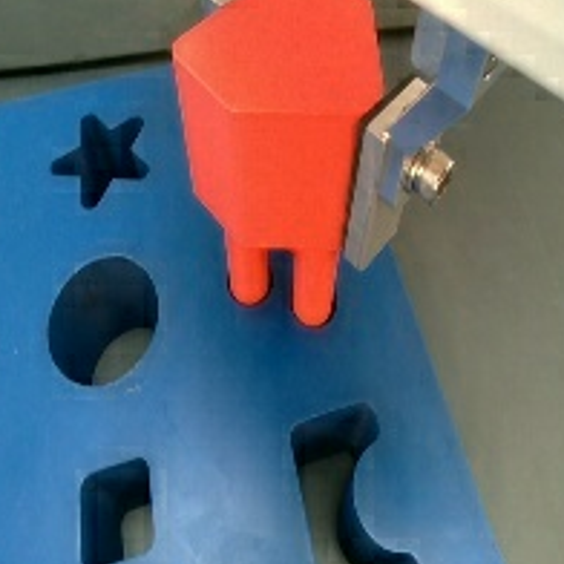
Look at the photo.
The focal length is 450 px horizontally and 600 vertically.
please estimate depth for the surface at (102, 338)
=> 21.7 cm from the camera.
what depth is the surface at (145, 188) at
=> Depth: 20.1 cm.
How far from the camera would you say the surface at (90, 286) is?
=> I'd say 19.3 cm.
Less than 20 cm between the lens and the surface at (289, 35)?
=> yes
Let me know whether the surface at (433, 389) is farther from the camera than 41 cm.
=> no
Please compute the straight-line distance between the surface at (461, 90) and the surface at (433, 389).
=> 9.6 cm
